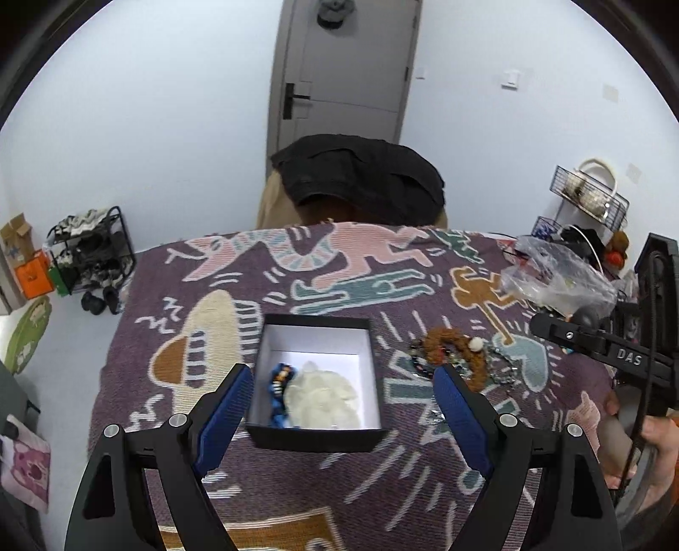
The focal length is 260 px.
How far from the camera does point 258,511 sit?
0.488 feet

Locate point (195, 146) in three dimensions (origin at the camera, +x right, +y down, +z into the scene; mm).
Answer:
(-855, -871, 1175)

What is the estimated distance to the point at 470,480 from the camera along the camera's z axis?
7.12 inches

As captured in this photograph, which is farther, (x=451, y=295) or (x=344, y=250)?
(x=344, y=250)

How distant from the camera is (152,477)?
14.3 centimetres

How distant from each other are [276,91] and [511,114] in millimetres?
1226

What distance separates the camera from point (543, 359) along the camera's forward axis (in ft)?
1.01

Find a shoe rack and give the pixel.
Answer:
[91, 250]

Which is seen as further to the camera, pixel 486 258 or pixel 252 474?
pixel 486 258

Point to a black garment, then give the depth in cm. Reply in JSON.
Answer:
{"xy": [361, 178], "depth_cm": 63.0}

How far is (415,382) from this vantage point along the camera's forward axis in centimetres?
27.0

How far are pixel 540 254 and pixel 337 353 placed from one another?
18.30 inches

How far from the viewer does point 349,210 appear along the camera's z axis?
656mm

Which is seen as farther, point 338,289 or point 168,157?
point 168,157

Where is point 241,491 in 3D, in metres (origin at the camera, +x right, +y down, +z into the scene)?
(-0.084, 0.164, 0.160)

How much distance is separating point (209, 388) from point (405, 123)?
6.021 ft

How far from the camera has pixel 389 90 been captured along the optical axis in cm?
129.9

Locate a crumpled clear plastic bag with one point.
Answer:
[556,271]

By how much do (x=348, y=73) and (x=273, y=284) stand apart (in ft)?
5.09

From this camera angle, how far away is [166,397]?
8.22 inches
